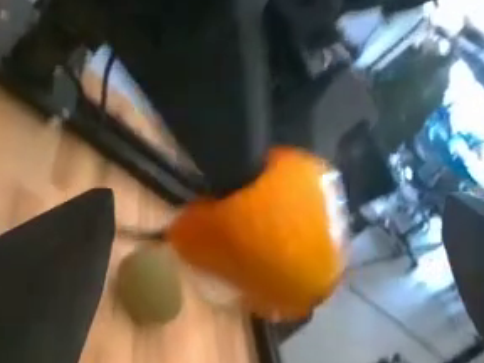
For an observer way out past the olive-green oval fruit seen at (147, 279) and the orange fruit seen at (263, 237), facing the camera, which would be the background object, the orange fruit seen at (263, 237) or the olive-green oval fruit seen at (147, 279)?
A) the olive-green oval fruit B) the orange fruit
B) the orange fruit

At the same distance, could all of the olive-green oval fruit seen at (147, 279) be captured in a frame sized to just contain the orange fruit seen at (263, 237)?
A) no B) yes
A) no

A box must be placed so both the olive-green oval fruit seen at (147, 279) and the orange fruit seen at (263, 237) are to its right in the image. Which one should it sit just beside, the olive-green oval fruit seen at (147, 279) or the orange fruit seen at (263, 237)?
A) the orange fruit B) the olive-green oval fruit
B) the olive-green oval fruit

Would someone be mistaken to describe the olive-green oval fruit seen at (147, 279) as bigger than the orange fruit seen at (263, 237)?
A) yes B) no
B) no

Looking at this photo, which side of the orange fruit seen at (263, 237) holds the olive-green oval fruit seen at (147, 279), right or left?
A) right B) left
B) left

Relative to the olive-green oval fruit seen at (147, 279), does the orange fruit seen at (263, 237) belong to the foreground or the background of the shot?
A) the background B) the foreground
B) the foreground

